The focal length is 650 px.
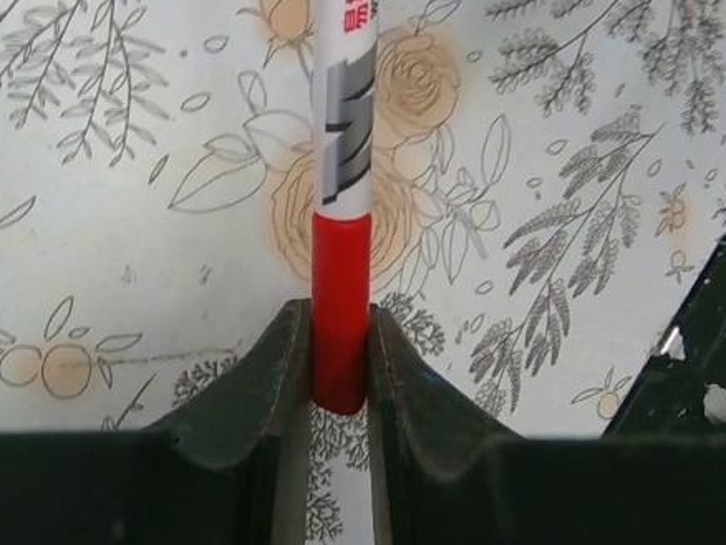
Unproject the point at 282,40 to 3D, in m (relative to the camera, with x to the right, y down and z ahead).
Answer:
(-0.021, -0.059, 0.163)

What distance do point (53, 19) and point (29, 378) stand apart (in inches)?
3.28

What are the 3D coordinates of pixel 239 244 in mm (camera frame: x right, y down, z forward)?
(-31, -7, 163)

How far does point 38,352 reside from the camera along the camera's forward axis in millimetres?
149

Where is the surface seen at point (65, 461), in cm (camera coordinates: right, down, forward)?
(-1.5, 1.0, 3.3)

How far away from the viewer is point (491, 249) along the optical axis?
187 mm

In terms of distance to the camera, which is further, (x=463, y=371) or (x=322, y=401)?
(x=463, y=371)

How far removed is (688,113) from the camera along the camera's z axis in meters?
0.209

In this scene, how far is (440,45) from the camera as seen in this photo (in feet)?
0.583

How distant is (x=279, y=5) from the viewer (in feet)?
0.531

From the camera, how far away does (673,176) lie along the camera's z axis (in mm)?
208

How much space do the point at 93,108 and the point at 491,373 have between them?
0.128 metres

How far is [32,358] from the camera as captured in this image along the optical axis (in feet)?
0.488

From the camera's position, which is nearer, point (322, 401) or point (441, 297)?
point (322, 401)

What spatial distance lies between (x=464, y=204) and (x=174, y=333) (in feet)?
0.282

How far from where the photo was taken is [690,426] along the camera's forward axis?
22.1 cm

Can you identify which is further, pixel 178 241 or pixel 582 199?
pixel 582 199

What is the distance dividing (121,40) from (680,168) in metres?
0.171

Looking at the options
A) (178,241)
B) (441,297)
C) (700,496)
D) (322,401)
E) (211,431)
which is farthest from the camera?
(441,297)

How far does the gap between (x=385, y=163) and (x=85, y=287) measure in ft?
0.269

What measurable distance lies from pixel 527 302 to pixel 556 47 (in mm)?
76

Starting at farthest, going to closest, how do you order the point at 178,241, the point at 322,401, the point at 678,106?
the point at 678,106, the point at 178,241, the point at 322,401

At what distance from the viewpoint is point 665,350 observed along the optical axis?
214 mm
